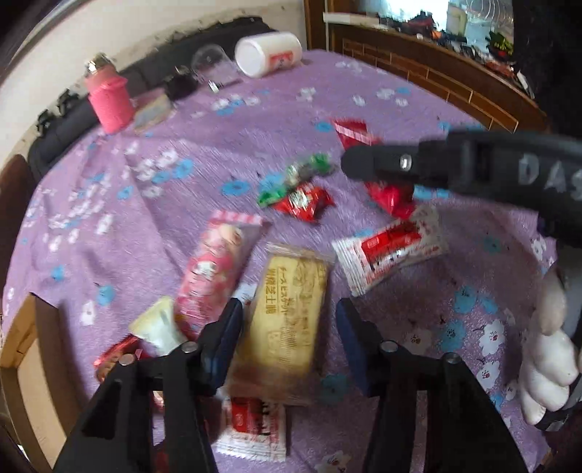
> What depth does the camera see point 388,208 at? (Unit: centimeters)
9.8 cm
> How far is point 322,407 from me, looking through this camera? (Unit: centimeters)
9.7 cm
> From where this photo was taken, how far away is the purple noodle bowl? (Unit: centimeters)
No purple noodle bowl visible
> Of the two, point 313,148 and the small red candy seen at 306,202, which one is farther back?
Point 313,148
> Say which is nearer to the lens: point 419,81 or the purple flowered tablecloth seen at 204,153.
The purple flowered tablecloth seen at 204,153
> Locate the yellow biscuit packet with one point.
287,320
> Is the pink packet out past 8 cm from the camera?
Yes
